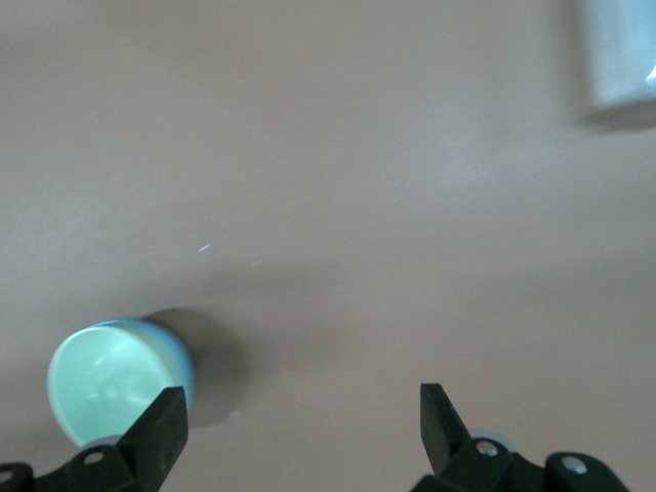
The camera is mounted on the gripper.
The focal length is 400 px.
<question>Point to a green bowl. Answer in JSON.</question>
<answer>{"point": [104, 384]}</answer>
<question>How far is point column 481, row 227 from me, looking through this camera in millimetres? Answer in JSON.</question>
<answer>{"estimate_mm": 405}</answer>
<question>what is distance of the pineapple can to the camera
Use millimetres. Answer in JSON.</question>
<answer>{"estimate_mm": null}</answer>
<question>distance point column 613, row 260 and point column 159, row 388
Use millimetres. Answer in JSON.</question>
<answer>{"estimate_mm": 485}</answer>
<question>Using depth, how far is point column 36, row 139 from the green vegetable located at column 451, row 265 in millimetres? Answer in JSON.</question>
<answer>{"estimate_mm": null}</answer>
